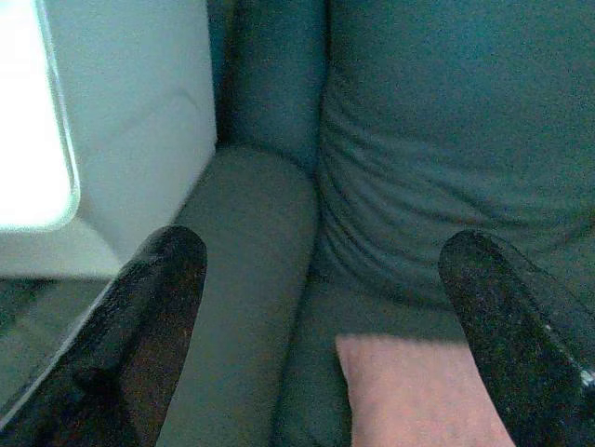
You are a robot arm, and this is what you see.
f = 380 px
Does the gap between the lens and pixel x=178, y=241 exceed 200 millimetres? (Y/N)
N
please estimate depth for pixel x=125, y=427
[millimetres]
59 millimetres
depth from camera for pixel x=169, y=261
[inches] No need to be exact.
3 inches
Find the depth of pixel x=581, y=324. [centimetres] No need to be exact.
6 centimetres
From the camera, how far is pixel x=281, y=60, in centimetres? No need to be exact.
54 centimetres
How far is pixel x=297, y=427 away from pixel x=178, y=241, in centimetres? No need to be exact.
34 centimetres
